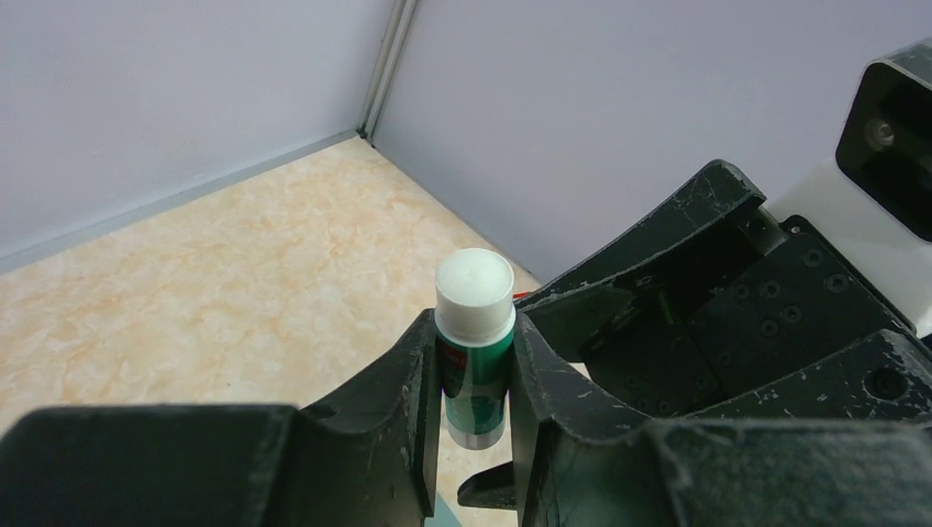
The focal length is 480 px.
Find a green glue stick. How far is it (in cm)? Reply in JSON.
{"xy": [474, 315], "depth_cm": 10.5}
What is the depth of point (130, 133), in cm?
53.8
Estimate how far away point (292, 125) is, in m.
0.76
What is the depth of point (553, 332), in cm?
17.4
